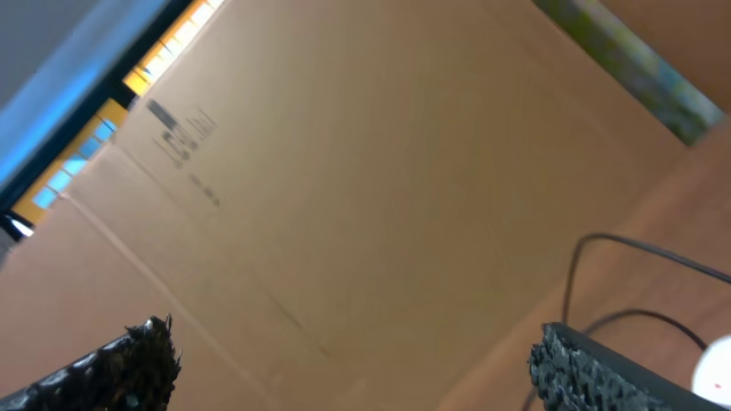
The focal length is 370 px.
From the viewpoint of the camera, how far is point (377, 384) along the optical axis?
2.084 feet

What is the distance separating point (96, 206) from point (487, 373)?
75.4 centimetres

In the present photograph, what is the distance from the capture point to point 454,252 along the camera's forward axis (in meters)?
0.627

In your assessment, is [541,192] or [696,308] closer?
[696,308]

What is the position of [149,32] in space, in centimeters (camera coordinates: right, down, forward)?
(-158.2, -127.1, 272.5)

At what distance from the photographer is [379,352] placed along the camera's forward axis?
636 mm

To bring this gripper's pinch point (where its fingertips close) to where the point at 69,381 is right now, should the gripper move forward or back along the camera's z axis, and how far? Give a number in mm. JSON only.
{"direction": "back", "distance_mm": 33}

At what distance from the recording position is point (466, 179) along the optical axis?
62.8 centimetres

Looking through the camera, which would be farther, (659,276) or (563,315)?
(563,315)

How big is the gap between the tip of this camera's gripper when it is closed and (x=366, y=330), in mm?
575

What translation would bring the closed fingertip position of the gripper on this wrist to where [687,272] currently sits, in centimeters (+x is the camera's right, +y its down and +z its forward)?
(37.0, 4.4, 32.3)

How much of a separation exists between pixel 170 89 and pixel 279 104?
0.685 feet

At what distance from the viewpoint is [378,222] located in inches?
25.23

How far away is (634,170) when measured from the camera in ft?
1.972

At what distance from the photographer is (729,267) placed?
37.9 cm

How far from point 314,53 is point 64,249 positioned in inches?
23.47

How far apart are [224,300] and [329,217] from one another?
24.4 centimetres

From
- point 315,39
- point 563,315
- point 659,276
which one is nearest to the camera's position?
point 659,276

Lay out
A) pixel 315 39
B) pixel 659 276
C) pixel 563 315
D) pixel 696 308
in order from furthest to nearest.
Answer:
pixel 315 39, pixel 563 315, pixel 659 276, pixel 696 308

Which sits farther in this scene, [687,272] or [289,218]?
[289,218]

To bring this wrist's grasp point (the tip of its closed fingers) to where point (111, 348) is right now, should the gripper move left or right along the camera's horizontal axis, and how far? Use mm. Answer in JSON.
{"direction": "left", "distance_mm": 50}

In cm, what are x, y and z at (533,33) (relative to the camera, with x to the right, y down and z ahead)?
(29.0, -28.7, 62.1)

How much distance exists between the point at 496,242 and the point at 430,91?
28.0cm

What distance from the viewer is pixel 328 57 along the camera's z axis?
0.655m

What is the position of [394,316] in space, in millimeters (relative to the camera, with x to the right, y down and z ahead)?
(56, 194, 635)

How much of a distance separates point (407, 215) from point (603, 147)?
0.342m

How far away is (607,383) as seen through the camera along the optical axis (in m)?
0.071
